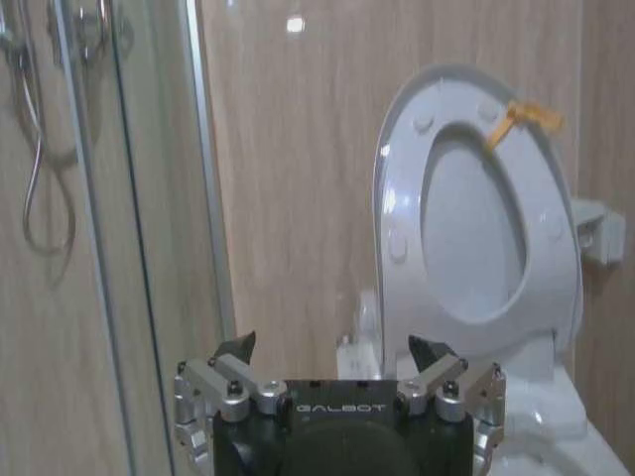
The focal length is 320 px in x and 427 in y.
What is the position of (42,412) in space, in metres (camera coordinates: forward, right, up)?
(1.012, -0.886, -0.407)

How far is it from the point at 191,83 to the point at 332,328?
674mm

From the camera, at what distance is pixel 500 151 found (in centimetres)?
63.6

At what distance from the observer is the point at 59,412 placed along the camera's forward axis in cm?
101.2

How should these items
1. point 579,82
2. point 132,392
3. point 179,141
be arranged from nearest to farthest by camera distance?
point 132,392 < point 179,141 < point 579,82

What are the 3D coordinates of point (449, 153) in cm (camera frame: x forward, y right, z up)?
(67.8, 26.8, 13.8)

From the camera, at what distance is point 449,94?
0.67m

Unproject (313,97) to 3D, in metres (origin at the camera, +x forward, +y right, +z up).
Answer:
(0.936, -0.027, 0.311)

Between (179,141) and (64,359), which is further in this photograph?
(64,359)

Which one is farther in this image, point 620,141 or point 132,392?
point 620,141

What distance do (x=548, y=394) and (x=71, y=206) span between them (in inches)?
50.06

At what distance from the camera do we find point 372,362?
2.365 feet

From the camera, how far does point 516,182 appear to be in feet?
2.06

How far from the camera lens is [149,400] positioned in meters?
0.62

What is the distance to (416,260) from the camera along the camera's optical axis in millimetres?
619

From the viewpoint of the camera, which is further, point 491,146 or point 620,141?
point 620,141

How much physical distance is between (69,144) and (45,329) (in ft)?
1.45

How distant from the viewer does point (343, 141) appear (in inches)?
37.30

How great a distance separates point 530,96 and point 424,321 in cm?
66.5

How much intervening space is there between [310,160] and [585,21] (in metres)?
0.83

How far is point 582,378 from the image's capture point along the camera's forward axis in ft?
3.34

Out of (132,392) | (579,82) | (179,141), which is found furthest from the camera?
(579,82)

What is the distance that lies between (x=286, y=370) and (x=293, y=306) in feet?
0.51
